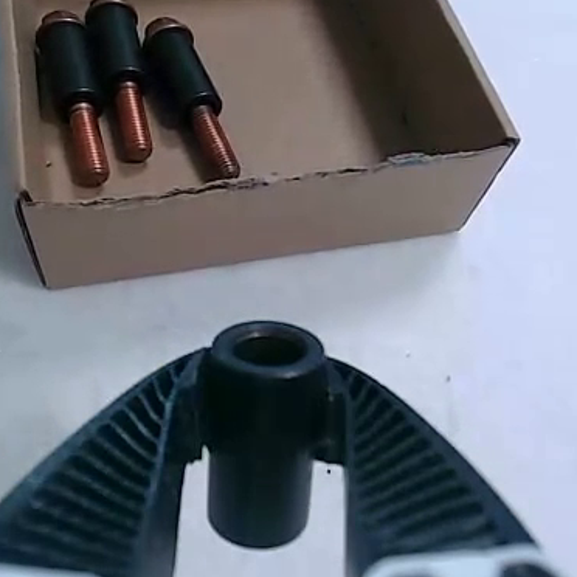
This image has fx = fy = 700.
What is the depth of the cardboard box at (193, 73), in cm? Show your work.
True span: about 15.0 cm
Edges: (3, 90), (473, 50)
Apparent span = sqrt((473 - 3)^2 + (90 - 50)^2) = 472 px
Depth = focal length * true span / apparent span = 700 * 15.0 / 472 = 22.2 cm
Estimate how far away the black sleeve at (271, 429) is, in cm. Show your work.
True span: about 4.2 cm
Edges: (271, 321), (271, 546)
Apparent span = 546 - 321 = 225 px
Depth = focal length * true span / apparent span = 700 * 4.2 / 225 = 13.1 cm
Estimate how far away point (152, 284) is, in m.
0.231
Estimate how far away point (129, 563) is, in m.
0.081
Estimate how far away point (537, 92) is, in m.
0.308
